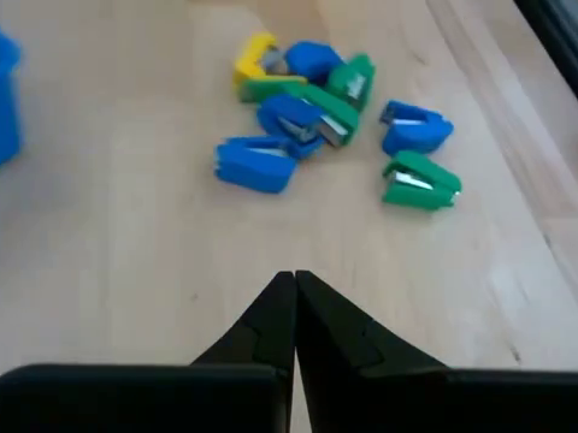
Query: The point at column 311, row 399 is how far from the camera? Report lengths in cm. Roughly is fine. Return JSON.
Result: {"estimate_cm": 8}
Query: In the actual world, the point at column 311, row 399 is how far from the point at column 357, row 219? Report lengths in cm. Roughly is fine. Return JSON.
Result: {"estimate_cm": 13}
Query: Work out how far the point at column 28, row 134 is from the camera's viewpoint. Report lengths in cm. Roughly is fine. Return JSON.
Result: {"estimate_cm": 18}
Query: Is it more than 8 cm from the camera to the point at column 146, row 221? Return JSON.
Result: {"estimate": true}
Query: What's the camera depth reading for the point at column 357, row 219? Report lengths in cm. Roughly is fine. Return JSON.
Result: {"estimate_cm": 20}
Query: What distance separates the point at column 161, row 54 from the point at column 146, row 221? Report lengths in cm. Roughly is fine. Return JSON.
Result: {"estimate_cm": 11}
Query: How far away does the point at column 454, row 21 sit from the point where this was shot? Report lengths in cm. Roughly is fine. Return JSON.
Result: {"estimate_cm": 31}
Query: Depth of the point at column 348, row 122 from the viewer? Report lengths in cm. Roughly is fine. Return JSON.
Result: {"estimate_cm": 22}
